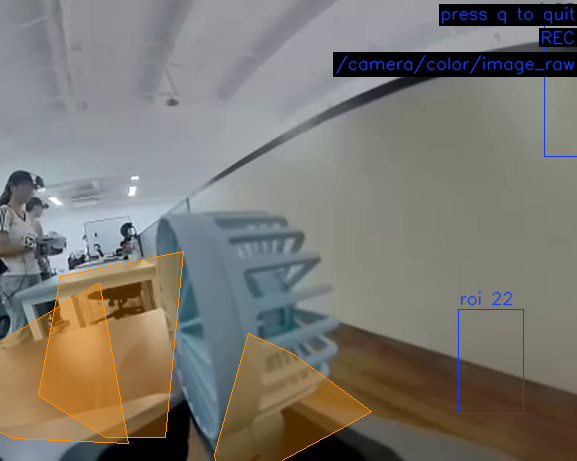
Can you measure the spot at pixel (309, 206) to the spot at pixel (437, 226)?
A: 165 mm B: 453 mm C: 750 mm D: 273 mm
A
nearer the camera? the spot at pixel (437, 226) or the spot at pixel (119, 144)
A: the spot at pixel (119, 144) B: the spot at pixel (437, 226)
B
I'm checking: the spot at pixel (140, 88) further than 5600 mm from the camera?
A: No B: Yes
A
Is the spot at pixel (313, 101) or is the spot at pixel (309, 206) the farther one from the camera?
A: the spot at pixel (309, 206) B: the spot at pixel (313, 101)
B
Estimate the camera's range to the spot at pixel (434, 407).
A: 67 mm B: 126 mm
B
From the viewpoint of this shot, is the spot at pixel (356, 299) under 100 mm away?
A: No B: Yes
A
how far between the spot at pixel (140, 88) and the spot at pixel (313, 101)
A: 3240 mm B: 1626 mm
A
